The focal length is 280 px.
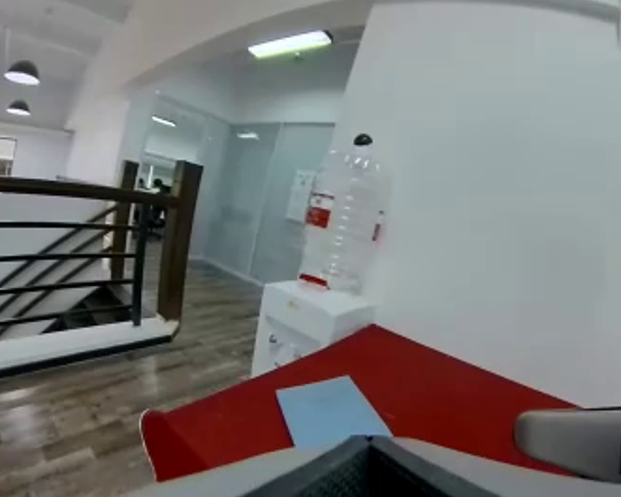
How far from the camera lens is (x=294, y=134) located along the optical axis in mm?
4102

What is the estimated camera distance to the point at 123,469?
2.877 ft

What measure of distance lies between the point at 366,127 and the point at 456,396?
1015 millimetres

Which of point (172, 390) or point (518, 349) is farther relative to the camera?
point (172, 390)

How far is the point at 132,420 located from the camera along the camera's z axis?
1.172 metres

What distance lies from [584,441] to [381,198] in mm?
869

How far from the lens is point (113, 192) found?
1659mm

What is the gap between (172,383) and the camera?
1.553m

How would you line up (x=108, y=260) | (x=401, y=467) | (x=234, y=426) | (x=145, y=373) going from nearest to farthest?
(x=401, y=467), (x=234, y=426), (x=145, y=373), (x=108, y=260)

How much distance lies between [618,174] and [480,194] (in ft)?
1.493

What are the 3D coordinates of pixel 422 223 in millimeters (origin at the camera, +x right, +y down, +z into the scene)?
(381, -96, 937)

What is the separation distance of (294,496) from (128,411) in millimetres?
1677

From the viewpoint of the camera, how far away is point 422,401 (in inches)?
21.04

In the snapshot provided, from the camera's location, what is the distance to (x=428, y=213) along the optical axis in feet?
3.045

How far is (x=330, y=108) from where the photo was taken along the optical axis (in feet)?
12.293

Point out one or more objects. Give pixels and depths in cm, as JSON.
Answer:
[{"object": "notebook", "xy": [332, 409], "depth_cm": 44.0}]

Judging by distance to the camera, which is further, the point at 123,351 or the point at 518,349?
the point at 123,351

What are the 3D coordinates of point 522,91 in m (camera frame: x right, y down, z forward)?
(0.681, -0.573, 0.766)
